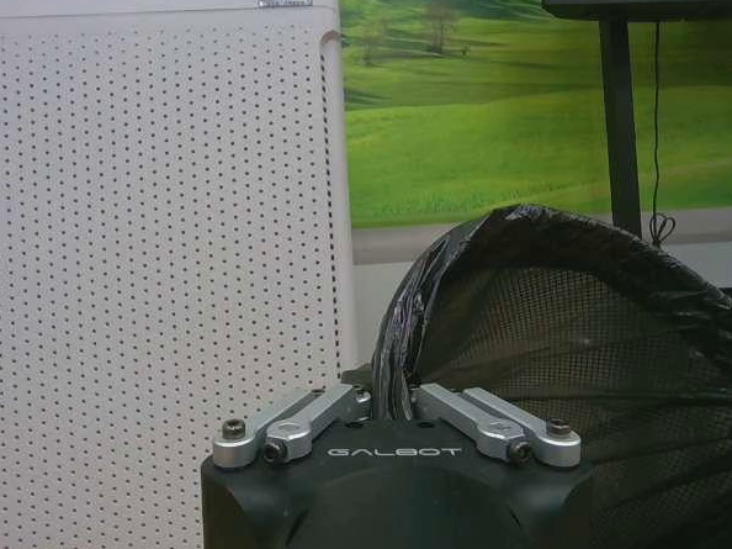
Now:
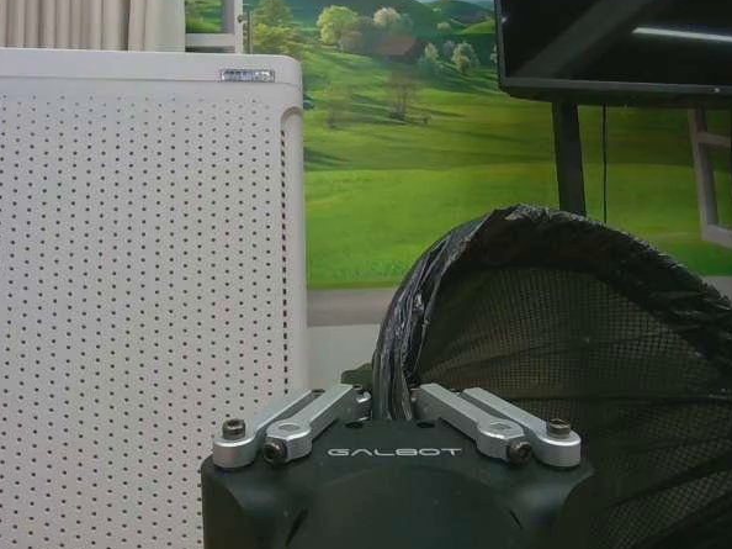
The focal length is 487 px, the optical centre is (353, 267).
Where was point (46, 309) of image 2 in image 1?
[108, 237]
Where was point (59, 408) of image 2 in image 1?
[127, 329]
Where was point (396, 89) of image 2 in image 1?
[432, 21]
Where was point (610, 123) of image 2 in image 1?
[664, 44]
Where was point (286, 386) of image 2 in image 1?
[335, 306]
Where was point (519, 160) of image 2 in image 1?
[563, 89]
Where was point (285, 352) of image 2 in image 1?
[332, 273]
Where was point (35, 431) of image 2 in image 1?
[107, 349]
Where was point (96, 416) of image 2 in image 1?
[160, 336]
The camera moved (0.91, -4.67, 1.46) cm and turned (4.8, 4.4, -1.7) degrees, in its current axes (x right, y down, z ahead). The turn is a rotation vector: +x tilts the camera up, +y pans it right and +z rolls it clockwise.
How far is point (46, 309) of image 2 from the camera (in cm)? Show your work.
In image 1: (108, 237)
Lens distortion: small
With the camera's turn undone = (108, 237) rotated by (-4.8, -4.4, 1.7) degrees = (60, 269)
Disparity in y = 269 - 309 = -40 px
Pixels from centre = 269 - 267 = 2 px
Depth = (focal length * move down - pixels from centre * move ahead) / disparity = (487 * (-4.67) - 2 * 1.46) / (-40) = (-2274.29 - 2.92) / (-40) = -2277.21 / (-40) = 56.9 cm
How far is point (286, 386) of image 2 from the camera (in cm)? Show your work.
In image 1: (335, 306)
Lens distortion: small
With the camera's turn undone = (335, 306) rotated by (-4.8, -4.4, 1.7) degrees = (295, 347)
Disparity in y = 347 - 386 = -39 px
Pixels from centre = 347 - 267 = 80 px
Depth = (focal length * move down - pixels from centre * move ahead) / disparity = (487 * (-4.67) - 80 * 1.46) / (-39) = (-2274.29 - 116.8) / (-39) = -2391.09 / (-39) = 61.3 cm
